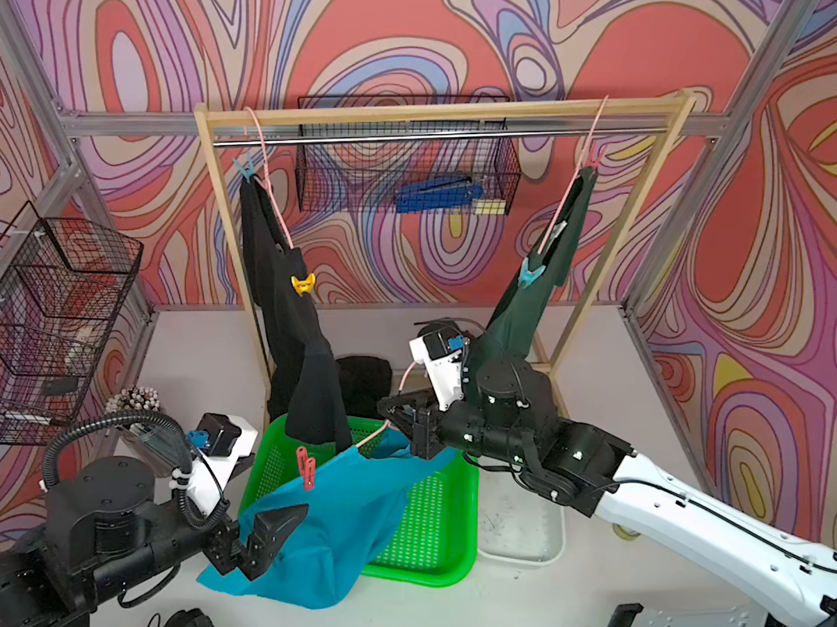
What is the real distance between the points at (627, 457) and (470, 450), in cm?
16.0
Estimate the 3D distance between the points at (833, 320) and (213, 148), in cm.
88.4
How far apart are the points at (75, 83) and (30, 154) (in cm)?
14.2
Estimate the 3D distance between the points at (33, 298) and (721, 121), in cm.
120.7
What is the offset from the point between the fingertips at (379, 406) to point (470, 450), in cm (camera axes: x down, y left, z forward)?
4.0, -10.2, -9.3
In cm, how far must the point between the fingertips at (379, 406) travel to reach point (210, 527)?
27.6
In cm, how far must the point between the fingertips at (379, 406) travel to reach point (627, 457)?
29.8
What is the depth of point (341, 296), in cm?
125.4
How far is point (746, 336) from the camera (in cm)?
89.5
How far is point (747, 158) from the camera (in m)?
0.90
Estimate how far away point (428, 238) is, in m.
1.14
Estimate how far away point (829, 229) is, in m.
0.73
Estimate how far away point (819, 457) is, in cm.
74.5
